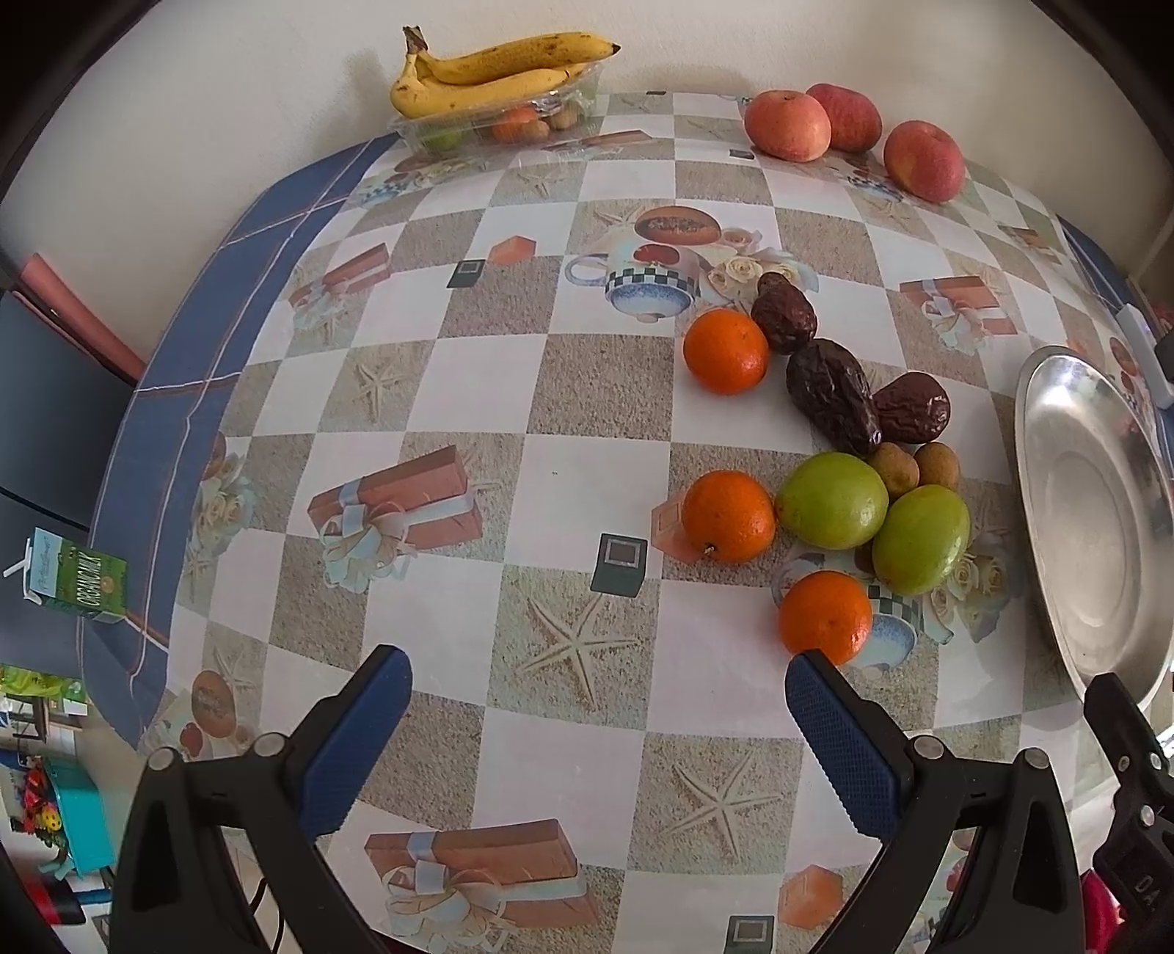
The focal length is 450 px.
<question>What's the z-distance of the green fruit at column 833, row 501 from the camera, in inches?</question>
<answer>The camera is 5.7 in from the green fruit at column 833, row 501.</answer>
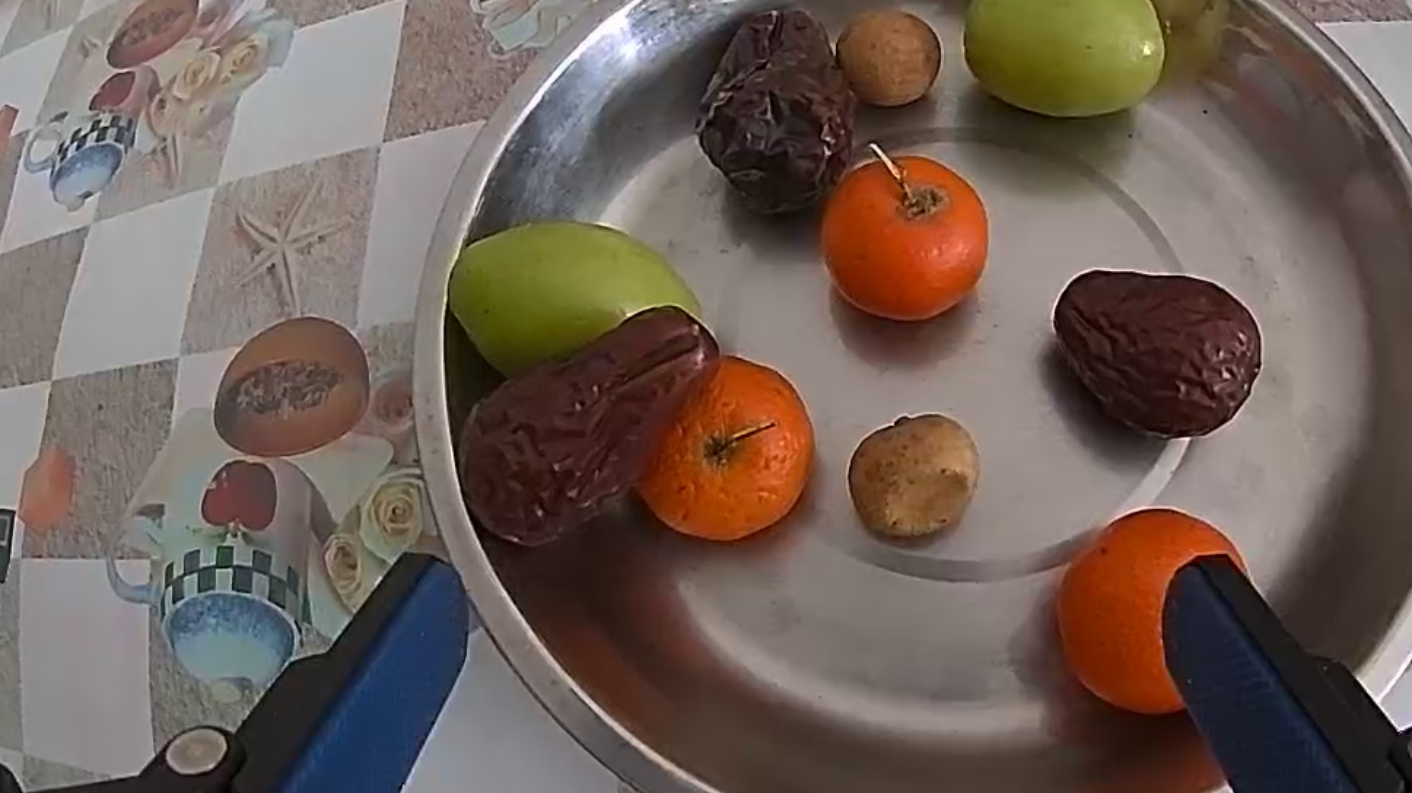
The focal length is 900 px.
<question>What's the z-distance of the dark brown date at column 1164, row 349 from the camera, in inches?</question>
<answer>The camera is 6.6 in from the dark brown date at column 1164, row 349.</answer>
